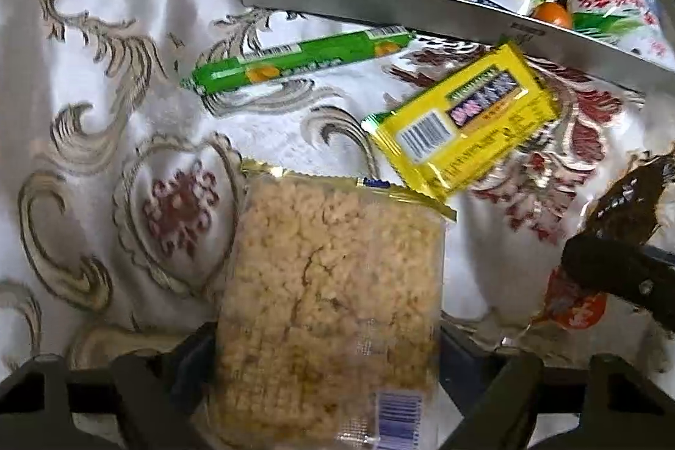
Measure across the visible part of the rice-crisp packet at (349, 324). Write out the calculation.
Real size: about 7.0 cm
Edges: (217, 302), (438, 339)
Apparent size = sqrt((438 - 217)^2 + (339 - 302)^2) = 224 px
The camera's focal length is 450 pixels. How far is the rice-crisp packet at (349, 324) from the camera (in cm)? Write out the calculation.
Depth = focal length * real size / apparent size = 450 * 7.0 / 224 = 14.1 cm
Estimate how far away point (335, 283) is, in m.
0.140
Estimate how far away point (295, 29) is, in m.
0.265
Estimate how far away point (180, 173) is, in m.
0.184
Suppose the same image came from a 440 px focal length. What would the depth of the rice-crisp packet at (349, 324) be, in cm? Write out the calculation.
Depth = focal length * real size / apparent size = 440 * 7.0 / 224 = 13.8 cm
